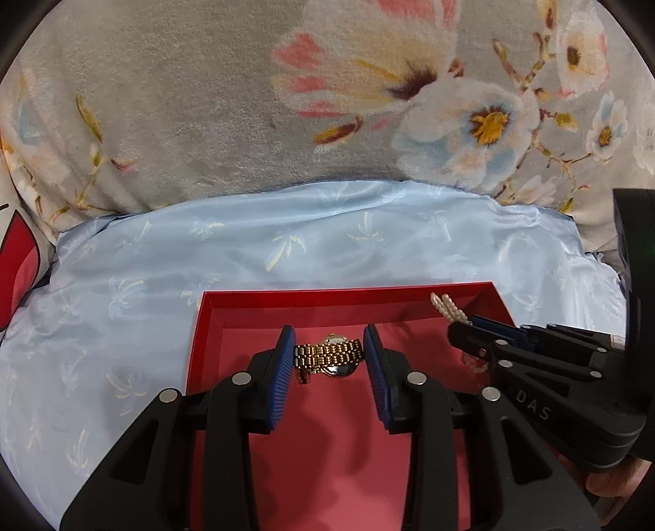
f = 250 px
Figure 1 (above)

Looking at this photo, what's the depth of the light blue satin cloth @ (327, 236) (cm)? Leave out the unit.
24.9
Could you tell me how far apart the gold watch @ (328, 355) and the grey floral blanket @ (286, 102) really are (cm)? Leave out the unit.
22.7
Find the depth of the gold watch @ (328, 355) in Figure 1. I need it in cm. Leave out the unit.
11.8
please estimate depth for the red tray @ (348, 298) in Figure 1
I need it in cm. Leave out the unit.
18.3
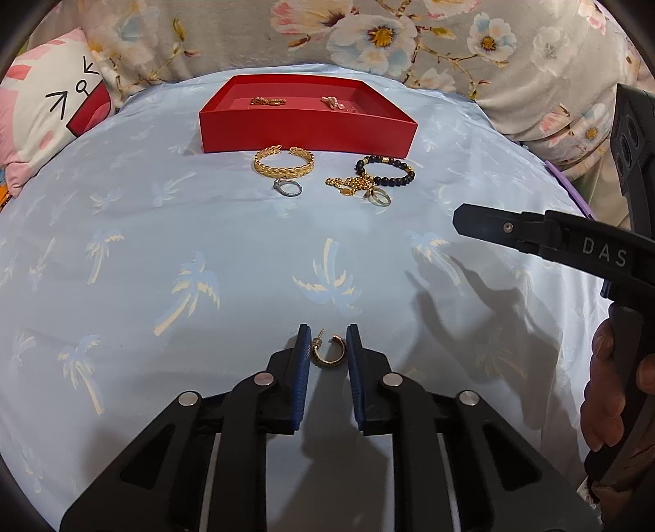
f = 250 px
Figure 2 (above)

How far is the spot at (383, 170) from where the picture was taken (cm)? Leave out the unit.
25.4
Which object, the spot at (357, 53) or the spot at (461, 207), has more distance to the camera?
spot at (357, 53)
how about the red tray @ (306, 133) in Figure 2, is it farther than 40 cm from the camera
no
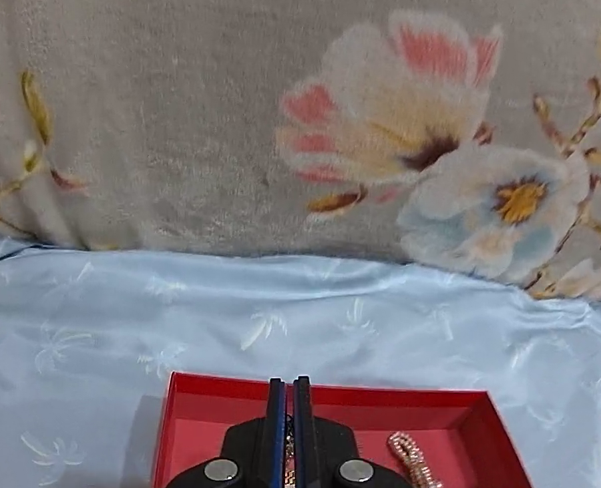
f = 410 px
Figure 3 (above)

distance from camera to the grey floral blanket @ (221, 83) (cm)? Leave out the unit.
30.8
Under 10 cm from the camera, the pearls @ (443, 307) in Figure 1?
no
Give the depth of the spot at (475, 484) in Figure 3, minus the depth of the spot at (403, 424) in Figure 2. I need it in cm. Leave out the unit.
20.2
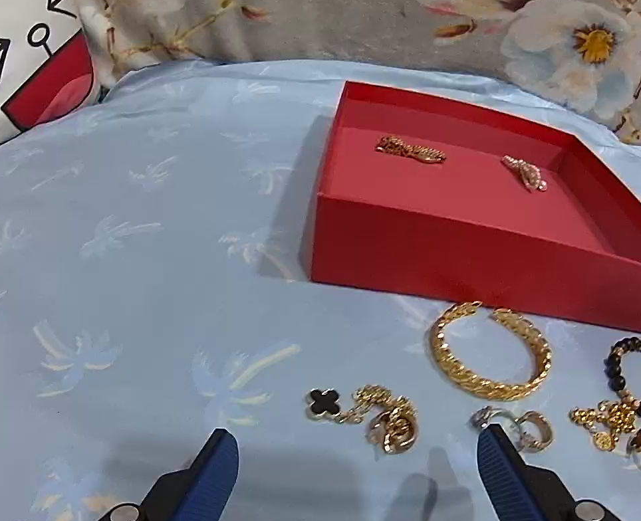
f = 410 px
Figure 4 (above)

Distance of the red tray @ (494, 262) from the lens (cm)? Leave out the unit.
18.3
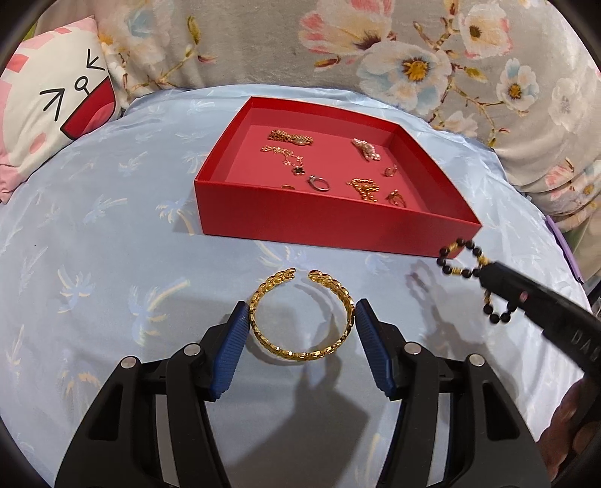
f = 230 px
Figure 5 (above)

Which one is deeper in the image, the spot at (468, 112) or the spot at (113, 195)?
spot at (468, 112)
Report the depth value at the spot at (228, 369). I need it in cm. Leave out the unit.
7.9
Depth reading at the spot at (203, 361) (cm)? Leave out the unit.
7.0
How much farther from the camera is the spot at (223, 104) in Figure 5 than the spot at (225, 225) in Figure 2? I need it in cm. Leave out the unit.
16.2
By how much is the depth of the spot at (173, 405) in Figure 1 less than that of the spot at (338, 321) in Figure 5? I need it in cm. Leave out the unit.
7.9
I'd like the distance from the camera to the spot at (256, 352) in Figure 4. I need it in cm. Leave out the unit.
16.6
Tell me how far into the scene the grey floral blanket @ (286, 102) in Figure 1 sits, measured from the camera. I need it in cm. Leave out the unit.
20.8
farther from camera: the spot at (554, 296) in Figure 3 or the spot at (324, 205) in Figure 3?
spot at (554, 296) in Figure 3
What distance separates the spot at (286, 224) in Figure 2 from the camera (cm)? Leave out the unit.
17.9
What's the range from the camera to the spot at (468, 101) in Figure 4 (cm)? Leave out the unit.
44.2
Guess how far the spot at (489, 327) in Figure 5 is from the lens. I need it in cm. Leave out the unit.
15.0
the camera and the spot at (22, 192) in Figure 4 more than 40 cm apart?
no
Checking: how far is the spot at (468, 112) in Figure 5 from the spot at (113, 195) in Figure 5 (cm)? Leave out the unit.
73.2
